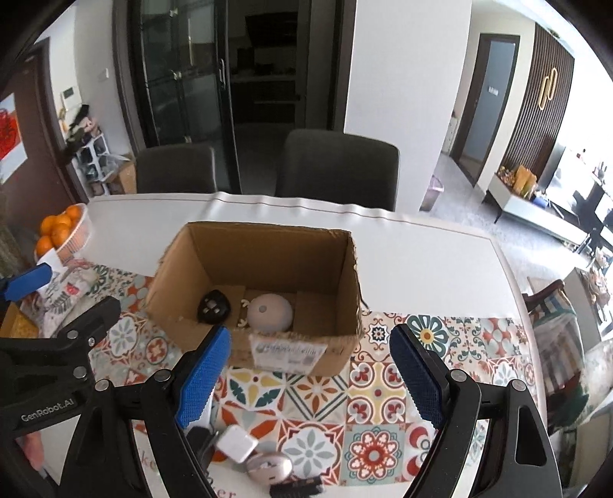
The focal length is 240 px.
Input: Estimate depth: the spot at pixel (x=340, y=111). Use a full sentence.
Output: From the lens, the spot at pixel (x=340, y=111) is about 43.2 inches away.
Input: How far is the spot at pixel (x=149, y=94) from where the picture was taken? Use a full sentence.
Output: The camera sees the spot at pixel (x=149, y=94) at a depth of 42.4 inches.
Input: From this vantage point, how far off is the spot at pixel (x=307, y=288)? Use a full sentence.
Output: The camera's distance to the spot at pixel (x=307, y=288) comes out to 15.6 inches.
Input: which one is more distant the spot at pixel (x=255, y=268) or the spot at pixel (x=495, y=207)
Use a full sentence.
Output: Depth comparison of the spot at pixel (x=255, y=268) and the spot at pixel (x=495, y=207): the farther is the spot at pixel (x=495, y=207).
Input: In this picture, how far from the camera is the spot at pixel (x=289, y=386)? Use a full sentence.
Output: Looking through the camera, the spot at pixel (x=289, y=386) is about 12.4 inches away.
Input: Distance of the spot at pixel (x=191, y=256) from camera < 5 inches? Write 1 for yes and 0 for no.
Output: 0
